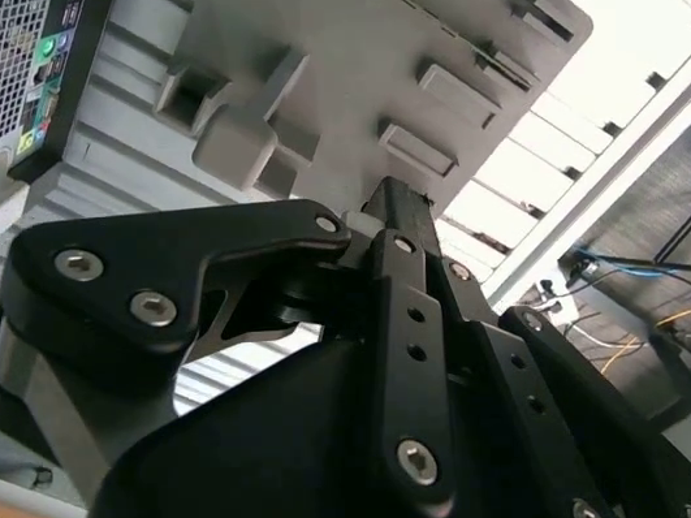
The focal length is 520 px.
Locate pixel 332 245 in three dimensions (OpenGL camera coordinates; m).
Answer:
(-0.003, 0.003, -0.112)

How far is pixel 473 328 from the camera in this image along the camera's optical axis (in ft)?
0.344

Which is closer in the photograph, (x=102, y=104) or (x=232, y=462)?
(x=232, y=462)

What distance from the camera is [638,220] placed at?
127.8cm

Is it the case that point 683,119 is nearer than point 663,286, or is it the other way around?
point 683,119

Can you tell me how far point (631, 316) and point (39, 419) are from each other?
1.588 m

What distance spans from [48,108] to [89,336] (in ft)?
1.076

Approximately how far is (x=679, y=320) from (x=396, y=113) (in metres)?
1.443

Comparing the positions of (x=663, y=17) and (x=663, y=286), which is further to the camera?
(x=663, y=286)

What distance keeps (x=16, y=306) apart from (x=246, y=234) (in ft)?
0.131

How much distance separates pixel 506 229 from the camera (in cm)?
39.9

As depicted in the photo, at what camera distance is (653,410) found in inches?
66.58

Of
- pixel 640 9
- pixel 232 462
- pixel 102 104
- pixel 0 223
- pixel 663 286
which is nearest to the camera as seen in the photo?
pixel 232 462

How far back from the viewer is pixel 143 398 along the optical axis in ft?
0.247

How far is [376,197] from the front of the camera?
16.7 centimetres

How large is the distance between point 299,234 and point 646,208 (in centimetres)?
138.8

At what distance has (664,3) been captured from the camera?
0.300 m

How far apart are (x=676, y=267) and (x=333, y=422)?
4.326 feet

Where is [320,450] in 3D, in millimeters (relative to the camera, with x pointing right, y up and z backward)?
(-3, -26, -71)

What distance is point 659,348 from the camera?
1.439m

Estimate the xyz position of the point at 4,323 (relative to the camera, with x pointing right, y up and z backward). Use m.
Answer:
(-0.050, -0.009, -0.077)

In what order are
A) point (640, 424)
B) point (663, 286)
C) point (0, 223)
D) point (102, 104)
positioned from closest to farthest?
point (640, 424) → point (0, 223) → point (102, 104) → point (663, 286)

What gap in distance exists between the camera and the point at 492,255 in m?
0.415
